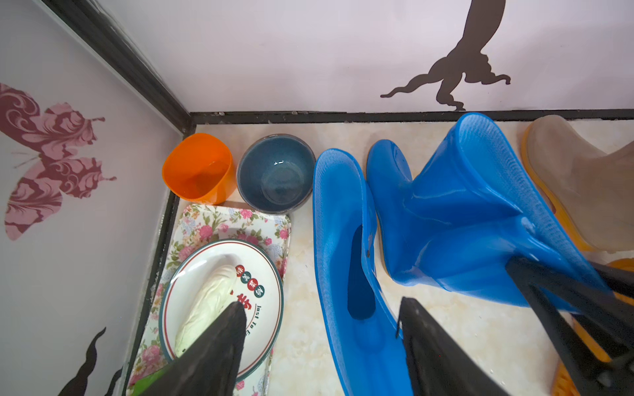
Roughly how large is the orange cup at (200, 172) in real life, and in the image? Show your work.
Physical size: about 11.2 cm
Edge pixels: (180, 197), (225, 145)
Size in the image = sqrt((225 - 180)^2 + (197 - 145)^2) = 69 px
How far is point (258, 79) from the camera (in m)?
0.435
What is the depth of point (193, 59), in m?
0.396
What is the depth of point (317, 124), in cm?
48.1
